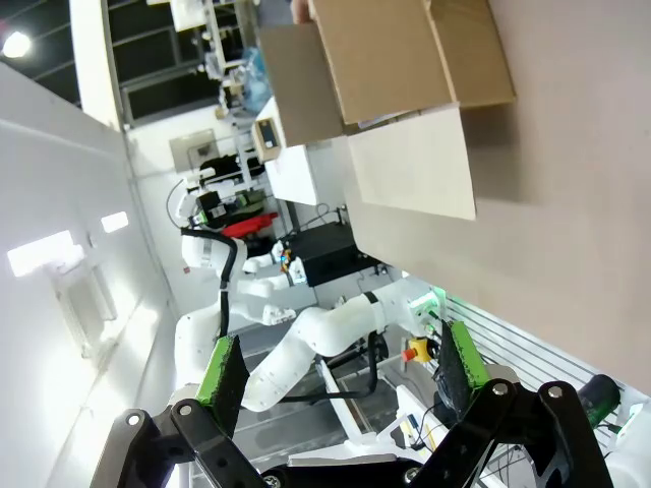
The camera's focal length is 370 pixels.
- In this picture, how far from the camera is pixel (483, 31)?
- It's 35.6 centimetres away.
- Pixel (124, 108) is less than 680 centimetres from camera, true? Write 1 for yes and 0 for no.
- 1
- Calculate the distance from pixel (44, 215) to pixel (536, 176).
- The distance is about 312.0 centimetres.
